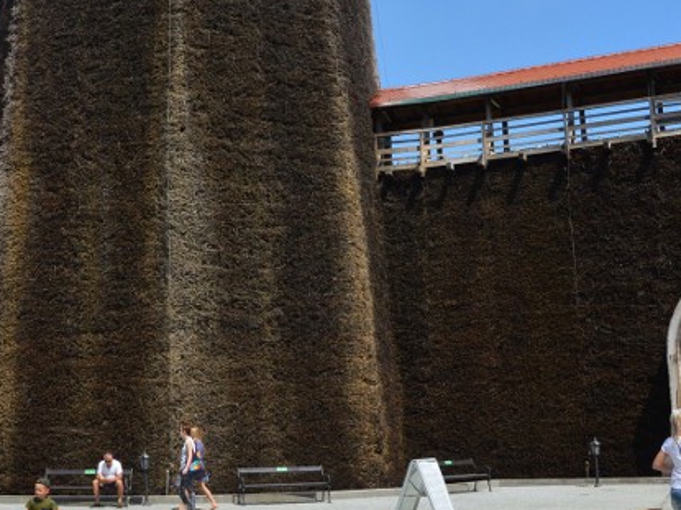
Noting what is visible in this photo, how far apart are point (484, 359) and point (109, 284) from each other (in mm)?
9799

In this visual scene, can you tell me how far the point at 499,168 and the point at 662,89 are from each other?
4.41m

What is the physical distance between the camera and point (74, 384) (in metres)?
24.2

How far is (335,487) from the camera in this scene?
80.6 ft

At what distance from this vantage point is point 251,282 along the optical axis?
82.5 feet

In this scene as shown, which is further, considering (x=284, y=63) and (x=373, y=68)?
(x=373, y=68)

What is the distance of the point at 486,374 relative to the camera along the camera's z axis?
27.6 m

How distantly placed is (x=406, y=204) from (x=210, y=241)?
6498 millimetres

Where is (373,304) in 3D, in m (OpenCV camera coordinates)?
(0.80, 1.23, 26.87)

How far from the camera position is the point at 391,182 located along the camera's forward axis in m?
29.3

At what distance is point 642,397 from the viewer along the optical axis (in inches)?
1034

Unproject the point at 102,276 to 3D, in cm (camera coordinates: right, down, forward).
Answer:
(-560, 51, 2462)

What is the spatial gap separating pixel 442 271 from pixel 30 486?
11.8 m

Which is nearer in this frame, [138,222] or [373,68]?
[138,222]

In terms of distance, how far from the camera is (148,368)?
2370cm

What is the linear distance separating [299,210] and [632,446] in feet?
31.8

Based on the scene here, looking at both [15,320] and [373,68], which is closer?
[15,320]

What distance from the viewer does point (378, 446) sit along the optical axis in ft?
83.9

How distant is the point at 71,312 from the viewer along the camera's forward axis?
80.6 ft

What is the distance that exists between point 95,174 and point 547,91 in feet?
39.3

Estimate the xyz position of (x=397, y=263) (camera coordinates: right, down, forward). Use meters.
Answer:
(1.52, 0.21, 28.90)
